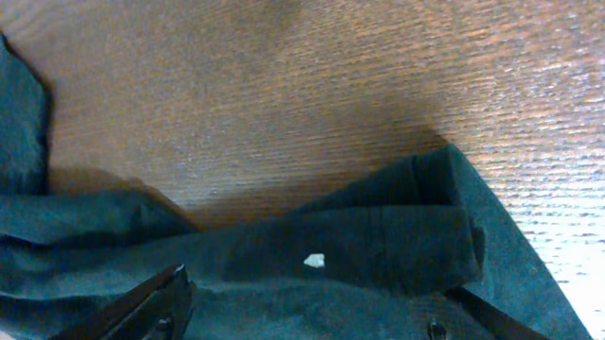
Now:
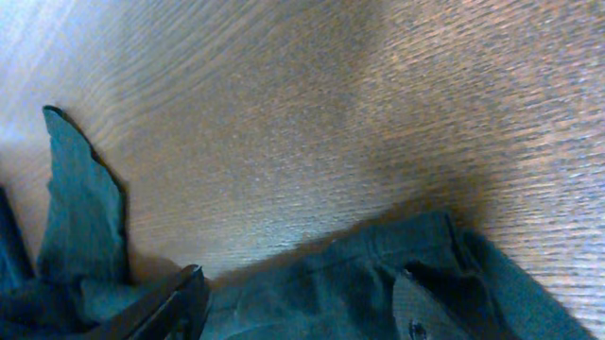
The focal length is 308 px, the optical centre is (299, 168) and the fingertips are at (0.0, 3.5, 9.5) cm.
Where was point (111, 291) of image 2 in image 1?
[15, 203]
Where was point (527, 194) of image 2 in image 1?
[471, 86]
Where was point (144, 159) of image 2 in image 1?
[82, 54]
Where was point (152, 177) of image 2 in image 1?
[92, 74]
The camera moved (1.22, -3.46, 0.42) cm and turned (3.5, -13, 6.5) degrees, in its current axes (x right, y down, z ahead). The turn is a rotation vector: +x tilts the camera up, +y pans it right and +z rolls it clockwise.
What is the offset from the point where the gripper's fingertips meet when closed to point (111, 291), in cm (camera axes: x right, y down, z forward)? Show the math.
Same point in image 1: (15, 203)
Lens distortion: small
Corrected for the turn = (15, 203) rotated by (-3.5, 13, -6.5) degrees = (127, 239)
Parallax in y = 239 - 291 = -52 px
Pixels from centre = 239 - 168 = 71 px
Depth = (focal length * move down - pixels from centre * move ahead) / parallax = (308 * (-3.46) - 71 * 0.42) / (-52) = (-1065.68 - 29.82) / (-52) = -1095.5 / (-52) = 21.1 cm
Right of the camera ~ -13.1 cm
Down from the camera ~ 8.5 cm
Offset = (right, down, depth) - fingertips = (-13.1, 8.5, 21.1) - (0.0, 3.5, 9.5) = (-13.1, 5.0, 11.6) cm
Would the fingertips close on that exact spot? no
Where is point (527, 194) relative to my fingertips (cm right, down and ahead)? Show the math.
Same point in image 1: (471, 86)
Lens distortion: small
Corrected for the turn = (471, 86) rotated by (-3.5, 13, -6.5) degrees = (561, 68)
Parallax in y = 68 - 194 = -126 px
Pixels from centre = 68 - 168 = -100 px
Depth = (focal length * move down - pixels from centre * move ahead) / parallax = (308 * (-3.46) - (-100) * 0.42) / (-126) = (-1065.68 - (-42)) / (-126) = -1023.68 / (-126) = 8.1 cm
Right of the camera = (x - centre x) * depth / focal length = (527 - 299) * 8.1 / 308 = 6.0 cm
Down from the camera = (y - centre y) * depth / focal length = (194 - 168) * 8.1 / 308 = 0.7 cm
Offset = (right, down, depth) - fingertips = (6.0, 0.7, 8.1) - (0.0, 3.5, 9.5) = (6.0, -2.8, -1.4) cm
Would the fingertips close on that exact spot? no
